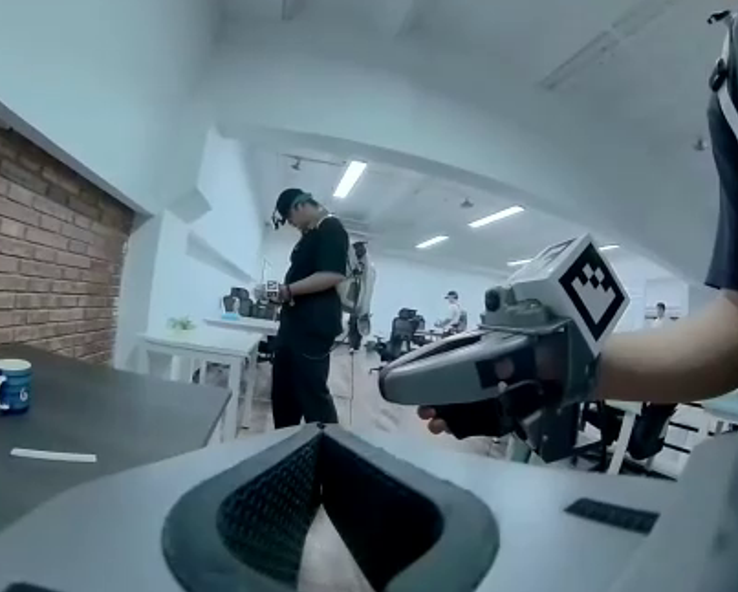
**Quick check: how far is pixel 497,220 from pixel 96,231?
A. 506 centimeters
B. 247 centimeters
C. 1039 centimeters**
A.

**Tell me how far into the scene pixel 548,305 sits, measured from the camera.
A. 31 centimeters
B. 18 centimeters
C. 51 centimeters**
B.

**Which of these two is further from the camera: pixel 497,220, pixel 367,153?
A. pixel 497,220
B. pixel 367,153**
A.

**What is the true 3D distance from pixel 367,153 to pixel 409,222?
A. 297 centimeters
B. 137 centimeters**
A.

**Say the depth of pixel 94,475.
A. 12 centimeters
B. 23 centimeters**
B.

